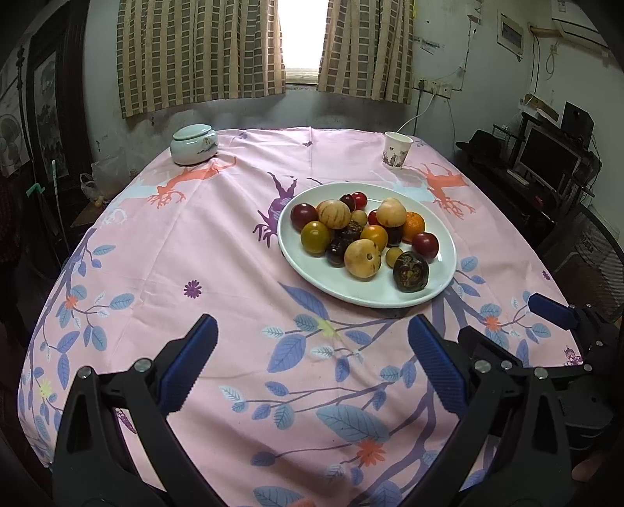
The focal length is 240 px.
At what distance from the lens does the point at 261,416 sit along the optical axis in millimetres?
173

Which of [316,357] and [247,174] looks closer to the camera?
[316,357]

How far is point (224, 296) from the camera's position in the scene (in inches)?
10.58

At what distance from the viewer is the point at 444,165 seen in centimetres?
57.9

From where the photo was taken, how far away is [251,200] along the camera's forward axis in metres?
0.40

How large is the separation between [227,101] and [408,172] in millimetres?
1005

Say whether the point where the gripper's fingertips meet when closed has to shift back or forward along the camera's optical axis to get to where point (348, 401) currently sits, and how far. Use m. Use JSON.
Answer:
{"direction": "forward", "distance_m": 0.056}

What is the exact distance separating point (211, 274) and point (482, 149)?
1.41m

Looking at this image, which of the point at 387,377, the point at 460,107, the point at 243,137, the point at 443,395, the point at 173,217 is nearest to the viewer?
the point at 443,395

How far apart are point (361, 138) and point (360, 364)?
2.217 ft

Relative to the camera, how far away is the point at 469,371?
0.06 meters

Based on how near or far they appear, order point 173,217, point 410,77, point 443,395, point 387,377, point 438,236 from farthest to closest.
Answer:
point 410,77 → point 173,217 → point 438,236 → point 387,377 → point 443,395

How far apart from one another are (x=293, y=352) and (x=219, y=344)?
0.08 meters

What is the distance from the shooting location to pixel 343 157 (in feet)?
1.91

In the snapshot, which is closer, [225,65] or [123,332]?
[123,332]

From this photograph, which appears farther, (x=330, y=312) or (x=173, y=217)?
(x=173, y=217)

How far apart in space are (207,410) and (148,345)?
10.4 centimetres

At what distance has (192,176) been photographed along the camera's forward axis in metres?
0.49

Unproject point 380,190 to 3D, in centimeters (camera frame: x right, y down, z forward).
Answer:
(12.3, -10.3, 41.0)

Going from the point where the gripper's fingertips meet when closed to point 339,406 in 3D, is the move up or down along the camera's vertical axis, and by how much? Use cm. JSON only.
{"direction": "down", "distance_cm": 10.9}

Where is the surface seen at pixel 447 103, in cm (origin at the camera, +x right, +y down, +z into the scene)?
(78.8, -83.9, 104.4)

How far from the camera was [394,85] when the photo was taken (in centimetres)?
89.7

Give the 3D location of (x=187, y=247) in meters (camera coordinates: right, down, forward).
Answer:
(-0.185, -0.001, 0.324)

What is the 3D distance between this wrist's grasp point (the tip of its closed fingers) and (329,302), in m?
0.14

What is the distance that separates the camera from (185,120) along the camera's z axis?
1034 mm

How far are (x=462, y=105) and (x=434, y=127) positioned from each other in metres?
0.27

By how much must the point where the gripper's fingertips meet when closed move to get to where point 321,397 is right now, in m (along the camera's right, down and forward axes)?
(0.009, 0.102, 0.059)
